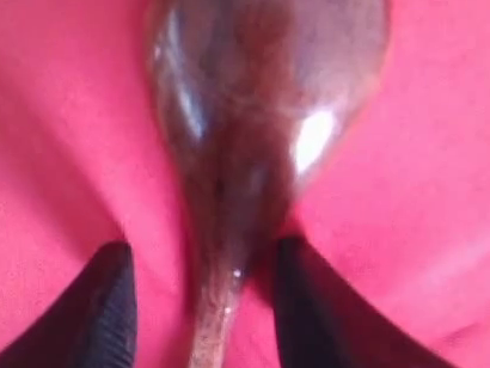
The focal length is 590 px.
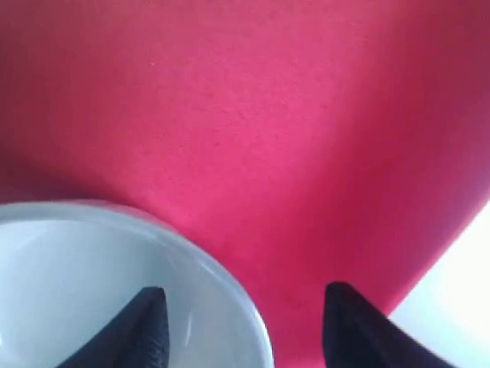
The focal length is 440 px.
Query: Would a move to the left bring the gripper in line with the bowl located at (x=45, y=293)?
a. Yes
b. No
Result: a. Yes
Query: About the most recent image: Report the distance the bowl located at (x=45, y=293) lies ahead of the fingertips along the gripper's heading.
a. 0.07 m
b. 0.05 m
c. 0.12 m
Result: b. 0.05 m
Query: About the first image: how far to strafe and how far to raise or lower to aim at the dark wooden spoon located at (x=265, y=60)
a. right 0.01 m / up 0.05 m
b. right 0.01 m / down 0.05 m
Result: a. right 0.01 m / up 0.05 m
